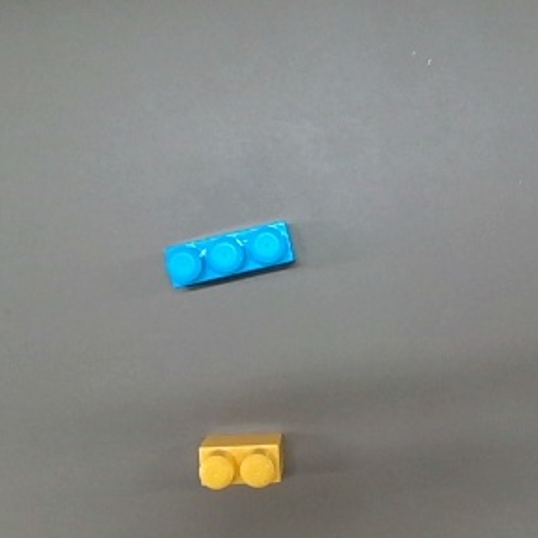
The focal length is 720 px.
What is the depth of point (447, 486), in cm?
59.8
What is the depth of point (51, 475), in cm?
60.6
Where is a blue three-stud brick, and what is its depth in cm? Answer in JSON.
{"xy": [239, 252], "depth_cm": 53.7}
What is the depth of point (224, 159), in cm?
57.4
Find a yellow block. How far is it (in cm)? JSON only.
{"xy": [248, 460], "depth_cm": 55.2}
